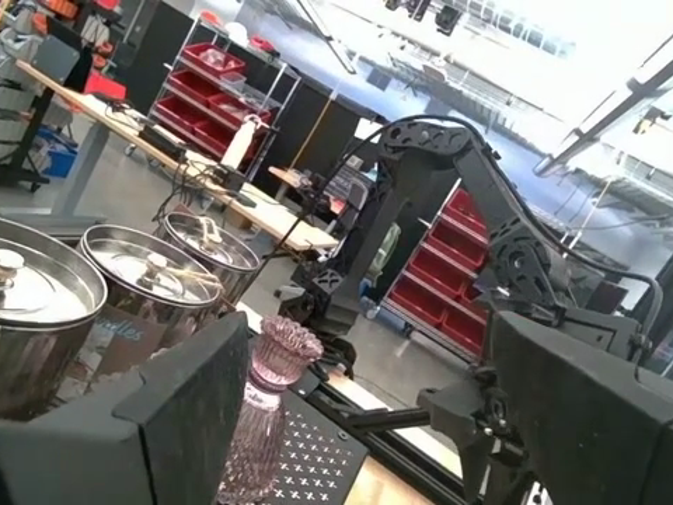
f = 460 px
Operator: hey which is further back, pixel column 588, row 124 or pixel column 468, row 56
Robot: pixel column 468, row 56
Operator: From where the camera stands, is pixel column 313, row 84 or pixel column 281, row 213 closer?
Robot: pixel column 281, row 213
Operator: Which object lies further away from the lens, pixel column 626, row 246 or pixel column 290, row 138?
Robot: pixel column 290, row 138
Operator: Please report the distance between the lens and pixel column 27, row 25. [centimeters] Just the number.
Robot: 218
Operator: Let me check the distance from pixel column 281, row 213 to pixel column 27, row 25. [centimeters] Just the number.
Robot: 153
